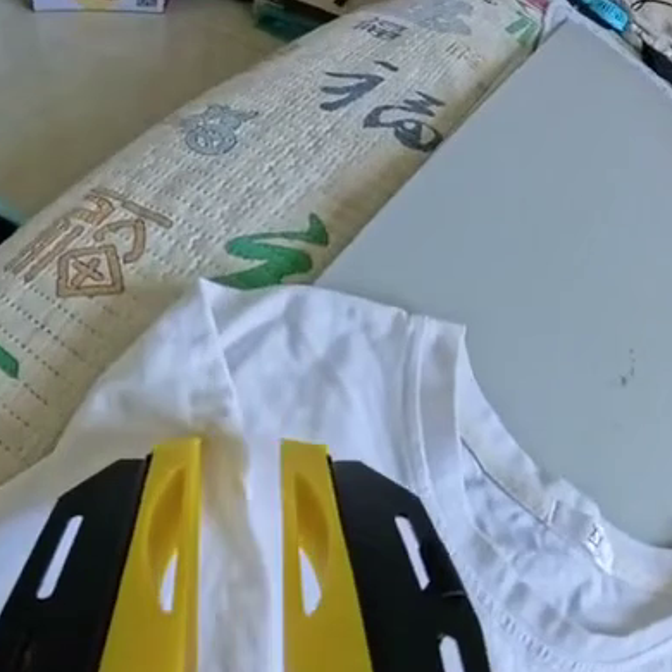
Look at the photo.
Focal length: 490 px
In terms of distance to the camera, between the point at (223, 116) and the point at (417, 83) the larger belongs to the point at (417, 83).
The distance from the camera to the point at (441, 217) is 44.0 centimeters.
Between the point at (497, 486) and the point at (24, 52), the nearer to the camera turns out to be the point at (497, 486).
From the lens, the point at (400, 121) is about 54.3 centimeters away.
